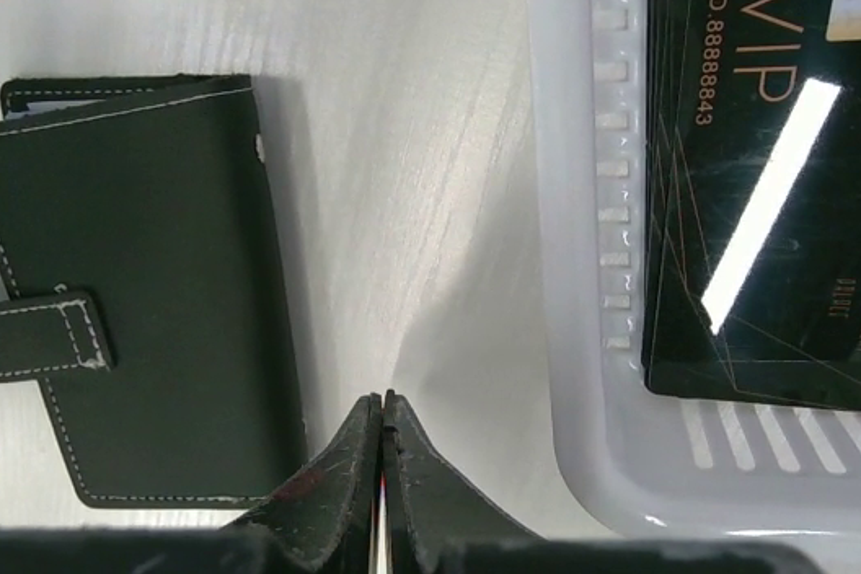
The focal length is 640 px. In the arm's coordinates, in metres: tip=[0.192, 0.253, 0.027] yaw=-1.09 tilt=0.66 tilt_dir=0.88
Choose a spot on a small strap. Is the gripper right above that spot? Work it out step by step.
Small strap: at (31, 336)
Where the gripper would land: (401, 385)
Gap right in the image ≈ -0.093 m
Gap up in the image ≈ 0.011 m
Image right, in the arm's axes = (cos(yaw), sin(yaw)) = (cos(-1.09), sin(-1.09)) = (0.462, -0.887)
Image up, in the arm's axes = (-sin(yaw), cos(yaw)) = (0.887, 0.462)
Move = gap right × image right + gap up × image up = -0.093 × (0.462, -0.887) + 0.011 × (0.887, 0.462) = (-0.033, 0.088) m
Target = tip + move = (0.192, 0.253) + (-0.033, 0.088) = (0.159, 0.341) m
Length of the move = √((-0.033)² + 0.088²) = 0.094 m
Lined up (within 0.02 m)? 0.094 ≥ 0.02, so no
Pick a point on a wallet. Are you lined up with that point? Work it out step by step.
Wallet: at (118, 189)
Where the gripper would land: (401, 385)
Gap right in the image ≈ -0.063 m
Gap up in the image ≈ 0.048 m
Image right, in the arm's axes = (cos(yaw), sin(yaw)) = (cos(-1.09), sin(-1.09)) = (0.462, -0.887)
Image up, in the arm's axes = (-sin(yaw), cos(yaw)) = (0.887, 0.462)
Move = gap right × image right + gap up × image up = -0.063 × (0.462, -0.887) + 0.048 × (0.887, 0.462) = (0.013, 0.078) m
Target = tip + move = (0.192, 0.253) + (0.013, 0.078) = (0.205, 0.331) m
Length of the move = √(0.013² + 0.078²) = 0.079 m
Lined up (within 0.02 m)? 0.079 ≥ 0.02, so no
